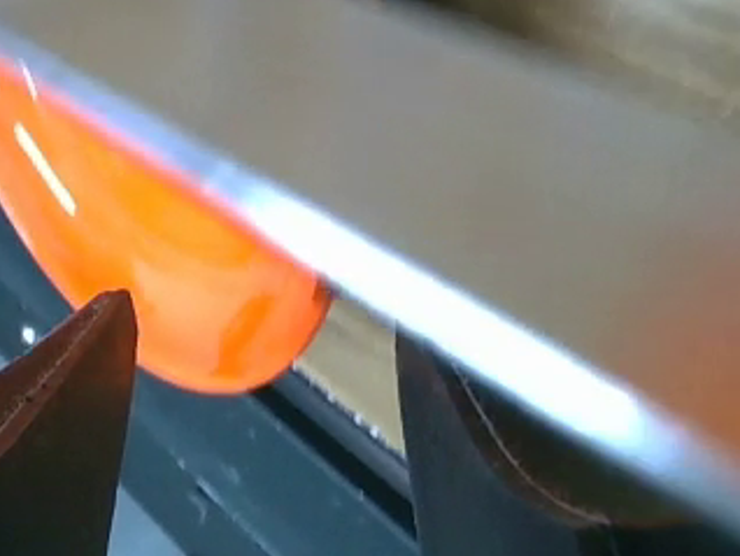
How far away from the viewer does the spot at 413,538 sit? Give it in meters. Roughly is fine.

0.26

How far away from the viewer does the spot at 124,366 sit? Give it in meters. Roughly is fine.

0.14

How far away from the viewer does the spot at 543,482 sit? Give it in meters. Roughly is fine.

0.08

